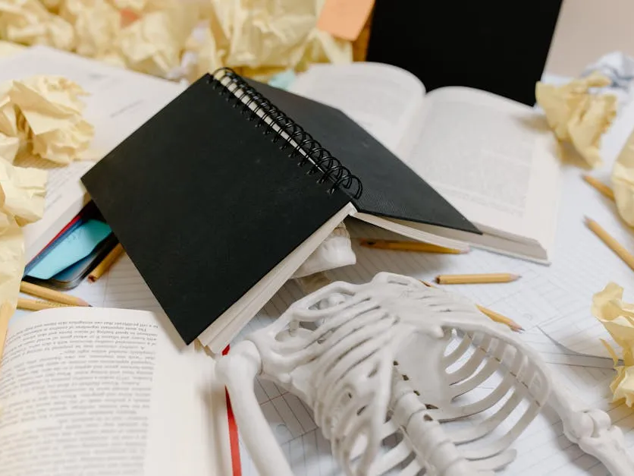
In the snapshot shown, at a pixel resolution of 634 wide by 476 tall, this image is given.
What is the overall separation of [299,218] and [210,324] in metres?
0.12

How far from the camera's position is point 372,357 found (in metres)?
0.41

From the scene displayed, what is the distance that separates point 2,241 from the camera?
57 cm

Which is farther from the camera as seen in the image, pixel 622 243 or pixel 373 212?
pixel 622 243

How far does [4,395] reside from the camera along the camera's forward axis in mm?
454

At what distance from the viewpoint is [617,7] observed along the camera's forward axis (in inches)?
44.7

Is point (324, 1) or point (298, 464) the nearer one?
point (298, 464)

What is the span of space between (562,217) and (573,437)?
1.22ft

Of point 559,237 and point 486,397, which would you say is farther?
point 559,237

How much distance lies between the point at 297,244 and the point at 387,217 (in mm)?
96

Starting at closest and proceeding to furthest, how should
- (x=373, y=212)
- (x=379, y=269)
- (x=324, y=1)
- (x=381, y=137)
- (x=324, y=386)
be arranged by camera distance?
(x=324, y=386) → (x=373, y=212) → (x=379, y=269) → (x=381, y=137) → (x=324, y=1)

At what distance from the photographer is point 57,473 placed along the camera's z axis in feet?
1.32

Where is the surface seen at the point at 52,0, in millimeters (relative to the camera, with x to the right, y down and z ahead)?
(-459, -413, 979)

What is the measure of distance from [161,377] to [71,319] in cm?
10

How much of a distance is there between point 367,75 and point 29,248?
0.61 meters

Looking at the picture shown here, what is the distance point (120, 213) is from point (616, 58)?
32.3 inches

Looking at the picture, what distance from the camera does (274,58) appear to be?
0.96 meters

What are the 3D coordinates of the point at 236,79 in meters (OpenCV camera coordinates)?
(-0.10, -0.19, 0.68)

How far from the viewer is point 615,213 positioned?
0.80m

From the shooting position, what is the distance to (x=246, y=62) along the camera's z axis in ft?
3.07

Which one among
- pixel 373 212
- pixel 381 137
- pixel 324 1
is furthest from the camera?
pixel 324 1

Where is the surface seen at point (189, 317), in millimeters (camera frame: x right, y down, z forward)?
(-116, 72, 516)

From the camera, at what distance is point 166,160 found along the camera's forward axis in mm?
639
